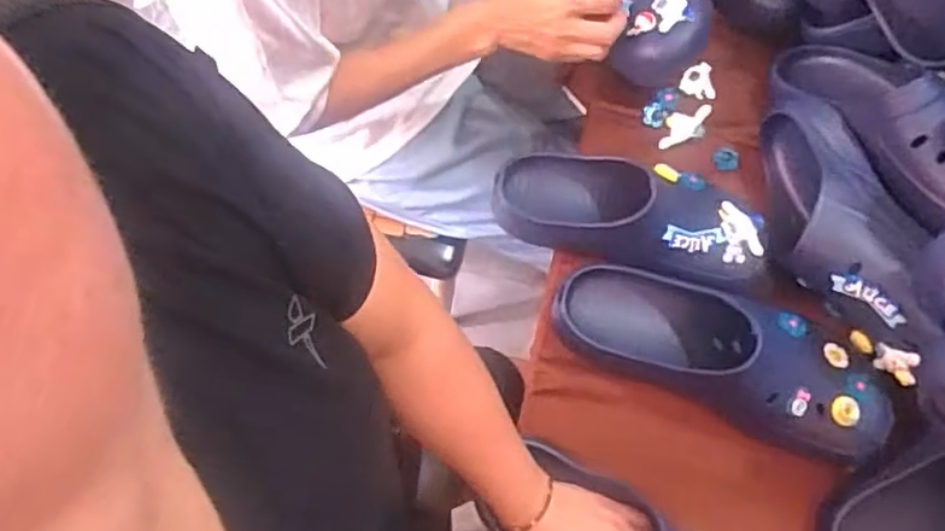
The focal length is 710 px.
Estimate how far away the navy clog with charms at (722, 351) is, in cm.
64.3
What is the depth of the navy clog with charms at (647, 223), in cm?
68.1
